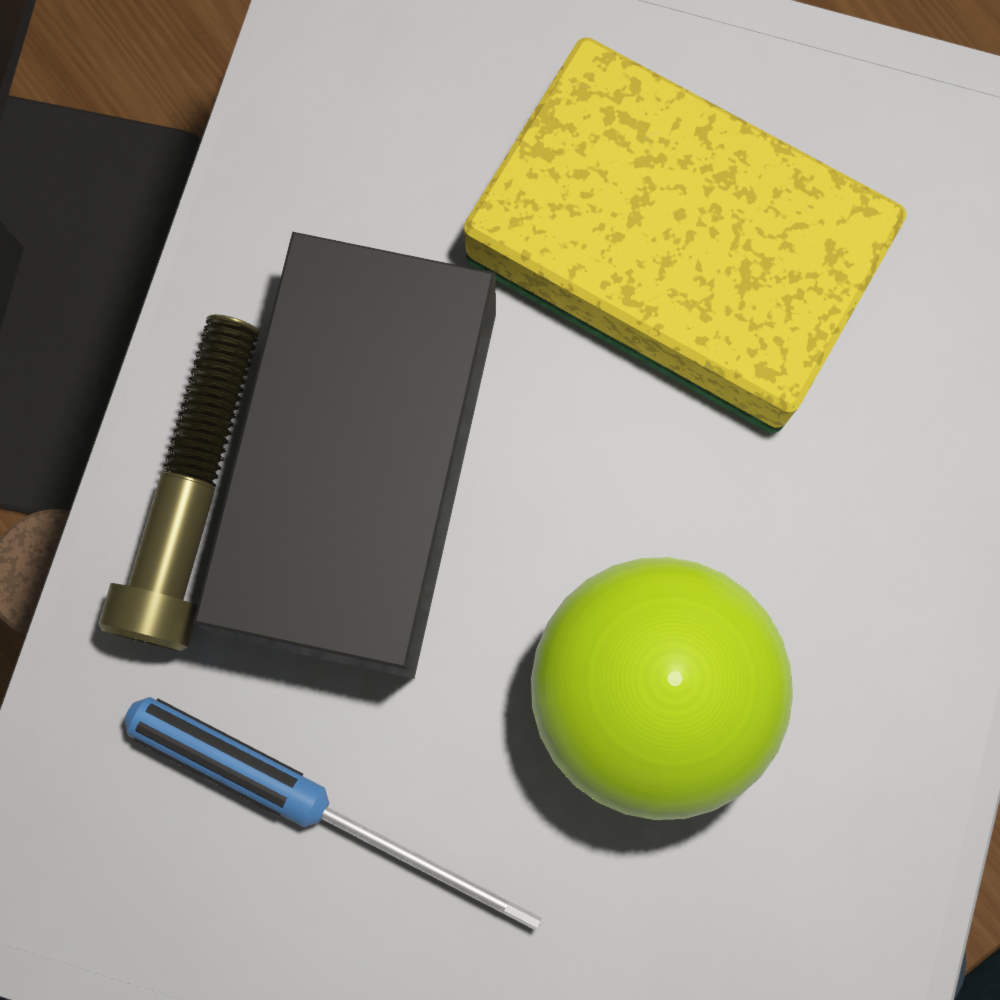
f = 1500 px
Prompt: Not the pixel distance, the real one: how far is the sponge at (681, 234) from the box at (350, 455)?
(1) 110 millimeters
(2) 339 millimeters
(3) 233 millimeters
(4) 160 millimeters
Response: 1

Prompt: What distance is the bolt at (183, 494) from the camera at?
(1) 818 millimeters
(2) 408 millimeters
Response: 2

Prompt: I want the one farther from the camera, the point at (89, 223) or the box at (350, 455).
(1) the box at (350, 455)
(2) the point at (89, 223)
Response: 2

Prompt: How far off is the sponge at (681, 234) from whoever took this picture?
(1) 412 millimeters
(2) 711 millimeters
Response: 1

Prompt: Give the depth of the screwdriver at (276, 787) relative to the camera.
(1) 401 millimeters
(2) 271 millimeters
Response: 1

